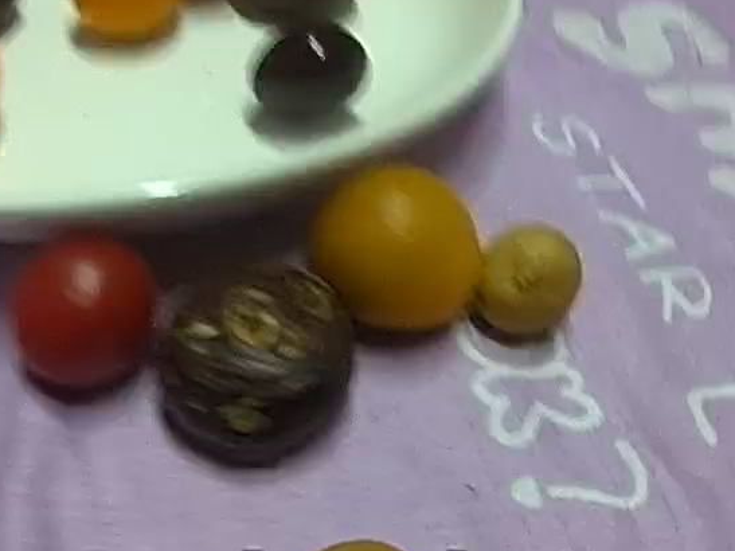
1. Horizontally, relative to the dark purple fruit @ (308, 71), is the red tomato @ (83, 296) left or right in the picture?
Left
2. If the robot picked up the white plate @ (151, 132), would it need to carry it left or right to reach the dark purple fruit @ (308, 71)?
Right
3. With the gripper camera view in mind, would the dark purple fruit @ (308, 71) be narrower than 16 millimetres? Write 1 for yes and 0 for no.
0
